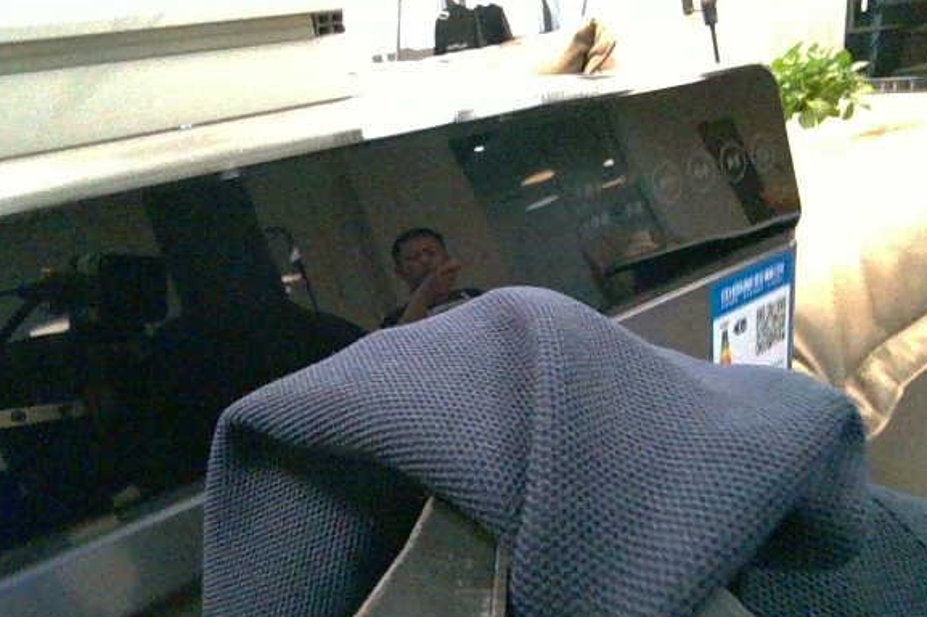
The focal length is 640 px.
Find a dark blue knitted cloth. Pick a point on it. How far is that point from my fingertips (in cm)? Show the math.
Where the fingertips would meet: pixel (511, 403), depth: about 10.2 cm
Dark blue knitted cloth: pixel (632, 466), depth: about 6.6 cm
Ahead = object depth - fingertip depth = 6.6 - 10.2 = -3.6 cm
Right of the fingertips: about 0.9 cm
Down from the fingertips: about 0.0 cm
Distance = sqrt(ahead^2 + right^2 + down^2) = sqrt((-3.6)^2 + 0.9^2 + 0.0^2) = 3.7 cm
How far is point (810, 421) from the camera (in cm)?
7.3
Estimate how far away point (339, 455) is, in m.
0.082
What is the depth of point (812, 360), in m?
0.468
